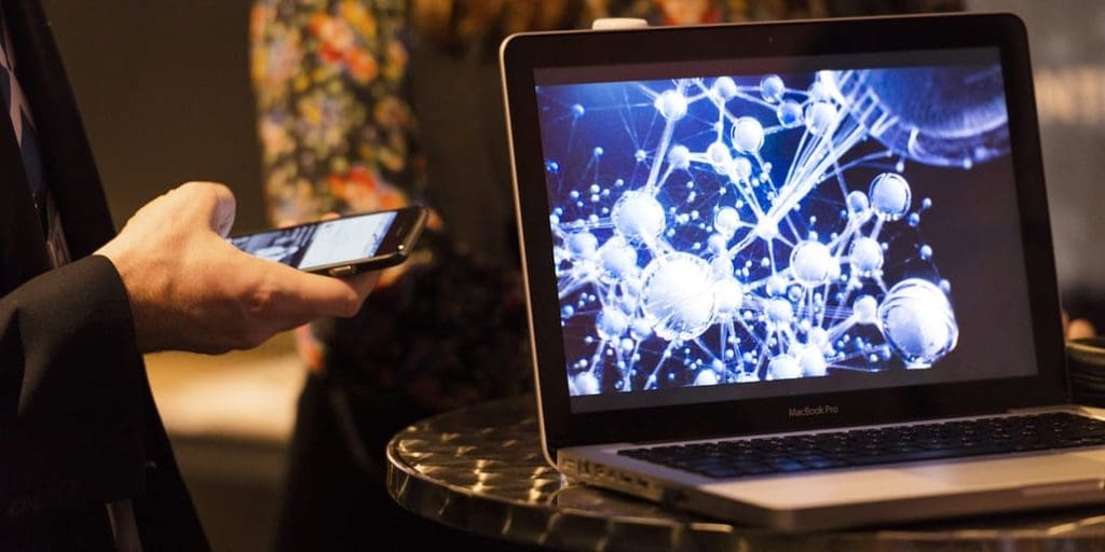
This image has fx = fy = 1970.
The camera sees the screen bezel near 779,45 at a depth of 114 cm.
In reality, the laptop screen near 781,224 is 26 cm wide.
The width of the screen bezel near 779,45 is 30 cm.
